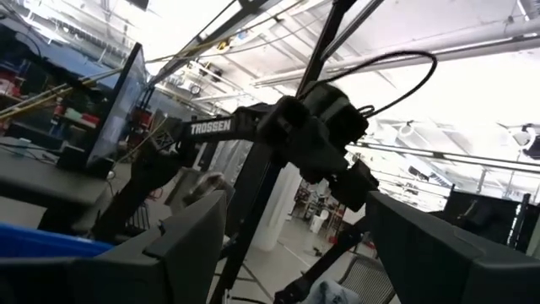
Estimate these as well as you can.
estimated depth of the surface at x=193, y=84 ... 5011 mm
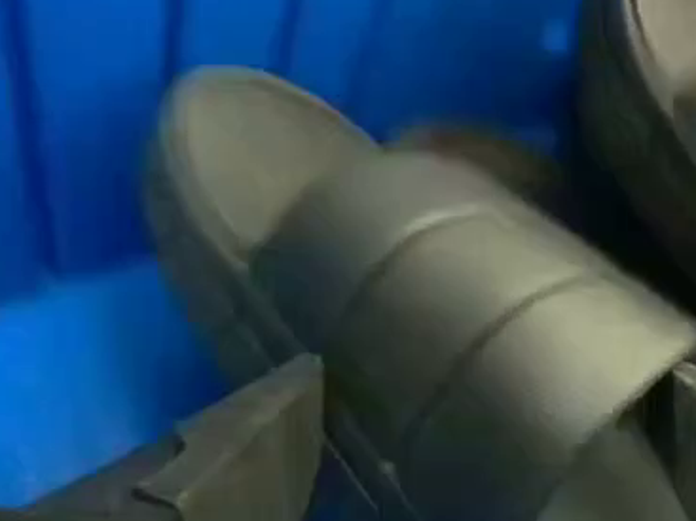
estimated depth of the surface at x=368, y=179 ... 114 mm
